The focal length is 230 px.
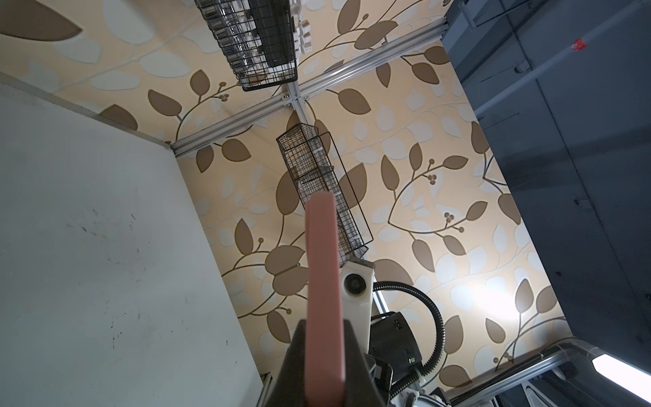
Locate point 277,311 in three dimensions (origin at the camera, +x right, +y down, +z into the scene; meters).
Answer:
(-0.150, 0.325, 0.728)

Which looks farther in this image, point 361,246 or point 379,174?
point 379,174

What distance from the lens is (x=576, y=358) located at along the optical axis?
667mm

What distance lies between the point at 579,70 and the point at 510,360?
2.681 m

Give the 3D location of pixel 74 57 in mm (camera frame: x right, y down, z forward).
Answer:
(-405, -221, 368)

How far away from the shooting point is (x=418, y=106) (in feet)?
2.455

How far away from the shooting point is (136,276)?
1.328 ft

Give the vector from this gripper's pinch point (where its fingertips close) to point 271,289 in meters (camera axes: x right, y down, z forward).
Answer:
(-0.171, 0.211, 0.637)

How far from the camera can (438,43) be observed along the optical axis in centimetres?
76.2

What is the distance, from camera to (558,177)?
2.488 metres

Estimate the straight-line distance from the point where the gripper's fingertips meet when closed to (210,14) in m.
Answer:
0.289

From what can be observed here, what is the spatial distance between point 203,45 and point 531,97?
3.289m

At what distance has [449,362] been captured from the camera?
0.709m

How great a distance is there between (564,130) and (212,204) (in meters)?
3.269

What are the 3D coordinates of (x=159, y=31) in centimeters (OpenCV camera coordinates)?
(-28.3, -27.6, 39.1)

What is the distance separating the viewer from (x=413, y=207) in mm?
731

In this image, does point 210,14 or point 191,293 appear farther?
point 191,293

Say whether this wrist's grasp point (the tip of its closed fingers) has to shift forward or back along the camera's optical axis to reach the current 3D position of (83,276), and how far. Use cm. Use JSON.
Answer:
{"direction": "forward", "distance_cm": 22.9}

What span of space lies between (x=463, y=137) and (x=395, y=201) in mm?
300

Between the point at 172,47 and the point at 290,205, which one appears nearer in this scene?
the point at 172,47

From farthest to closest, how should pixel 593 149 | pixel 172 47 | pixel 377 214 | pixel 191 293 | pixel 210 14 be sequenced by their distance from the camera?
pixel 593 149, pixel 377 214, pixel 191 293, pixel 172 47, pixel 210 14

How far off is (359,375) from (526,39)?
3.439 meters

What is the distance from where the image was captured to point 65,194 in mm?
346

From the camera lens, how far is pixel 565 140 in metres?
2.317

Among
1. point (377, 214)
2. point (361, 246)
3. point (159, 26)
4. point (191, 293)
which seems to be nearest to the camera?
point (159, 26)

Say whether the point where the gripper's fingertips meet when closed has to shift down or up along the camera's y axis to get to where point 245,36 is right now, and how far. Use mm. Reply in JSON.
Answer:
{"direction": "up", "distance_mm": 236}

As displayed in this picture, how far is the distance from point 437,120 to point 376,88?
0.724ft
